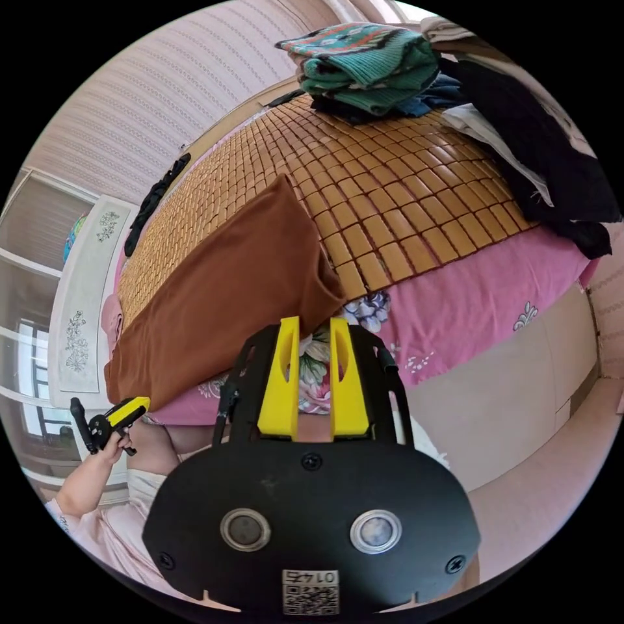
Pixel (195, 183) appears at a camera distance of 52.1cm.
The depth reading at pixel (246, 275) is 24.6cm.
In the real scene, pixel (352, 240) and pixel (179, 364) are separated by 37.6cm, point to point.
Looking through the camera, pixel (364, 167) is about 21.6cm away.
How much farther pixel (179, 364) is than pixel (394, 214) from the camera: 10.9cm.
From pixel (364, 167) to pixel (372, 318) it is 23.3cm.
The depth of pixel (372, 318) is 18.7cm.
